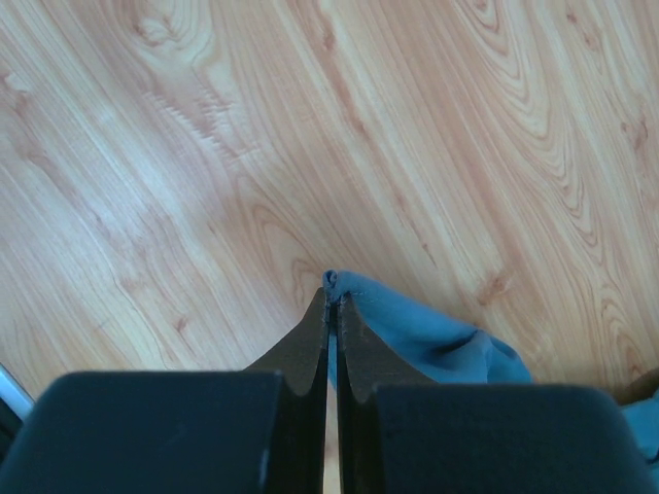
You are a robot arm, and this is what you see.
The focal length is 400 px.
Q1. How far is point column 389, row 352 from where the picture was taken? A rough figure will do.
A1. 9 cm

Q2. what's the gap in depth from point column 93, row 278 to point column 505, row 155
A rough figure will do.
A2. 7 cm

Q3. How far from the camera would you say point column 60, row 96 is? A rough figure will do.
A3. 21 cm

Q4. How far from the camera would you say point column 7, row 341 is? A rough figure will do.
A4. 22 cm

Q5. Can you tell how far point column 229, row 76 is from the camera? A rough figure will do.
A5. 23 cm

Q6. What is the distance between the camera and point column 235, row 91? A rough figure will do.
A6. 24 cm

